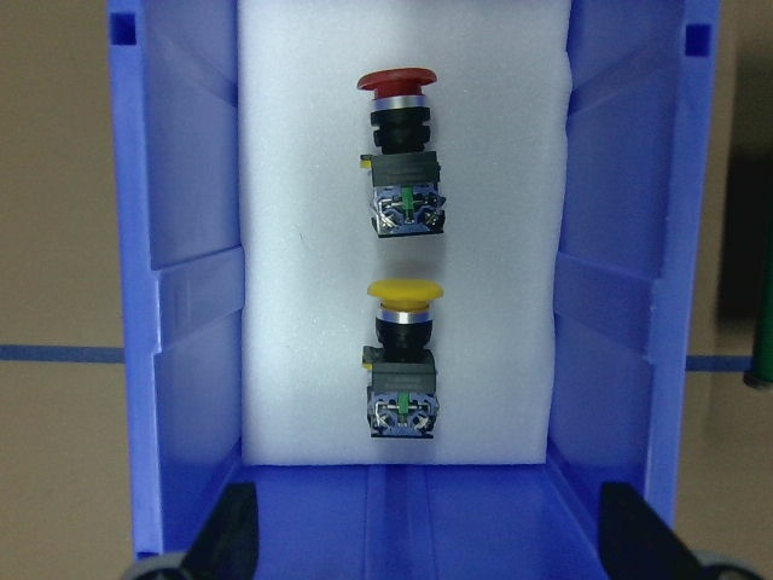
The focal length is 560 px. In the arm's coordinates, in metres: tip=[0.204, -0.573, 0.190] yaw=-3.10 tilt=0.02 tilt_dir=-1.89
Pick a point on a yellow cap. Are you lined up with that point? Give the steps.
Yellow cap: pixel (404, 295)
Spot straight below the gripper: (415, 383)
Gap right in the picture ≈ -0.005 m
Gap up in the picture ≈ 0.044 m
Picture right, in the arm's axes = (cos(yaw), sin(yaw)) = (cos(-3.10), sin(-3.10)) = (-0.999, -0.042)
Picture up, in the arm's axes = (-sin(yaw), cos(yaw)) = (0.042, -0.999)
Move = gap right · picture right + gap up · picture up = -0.005 · (-0.999, -0.042) + 0.044 · (0.042, -0.999) = (0.007, -0.044) m
Goal = tip + move = (0.204, -0.573) + (0.007, -0.044) = (0.211, -0.617) m
Length of the move = √(0.007² + (-0.044)²) = 0.045 m
Lined up (within 0.02 m)? 0.045 ≥ 0.02, so no
